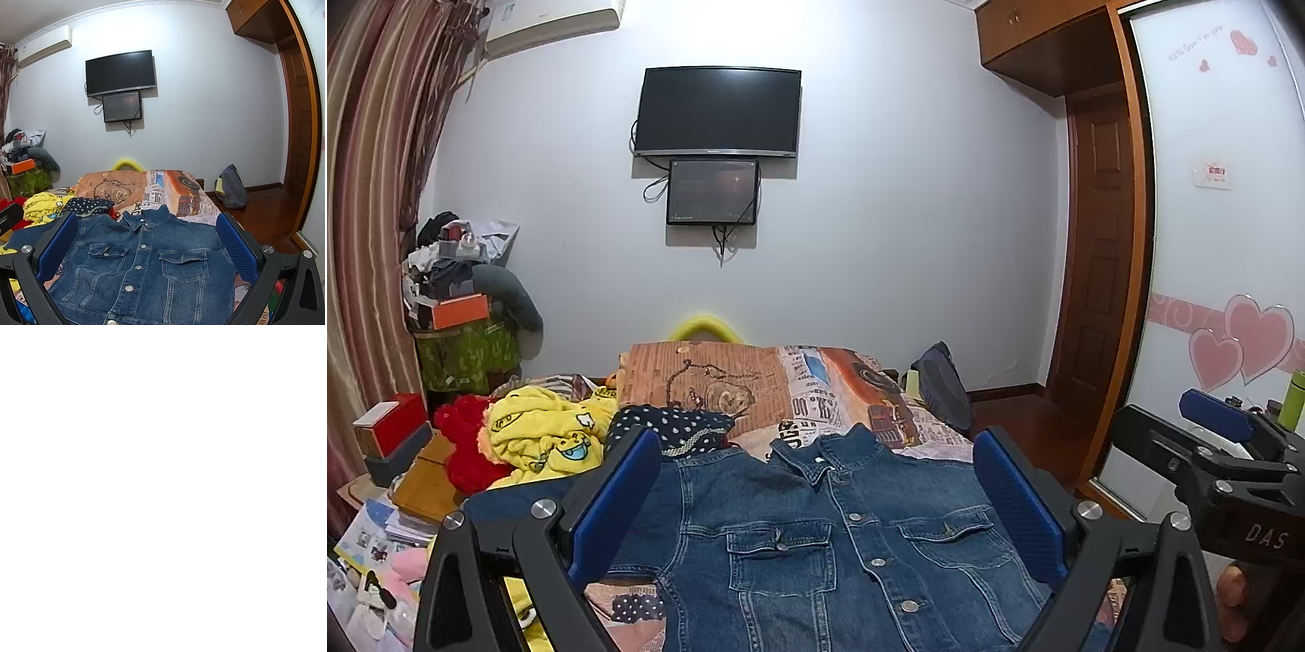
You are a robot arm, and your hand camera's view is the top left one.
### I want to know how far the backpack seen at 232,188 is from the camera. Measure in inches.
63.4 inches.

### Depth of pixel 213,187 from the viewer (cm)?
175.5 centimeters.

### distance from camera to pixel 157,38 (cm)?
142.8 centimeters.

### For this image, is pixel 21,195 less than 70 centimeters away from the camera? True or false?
False.

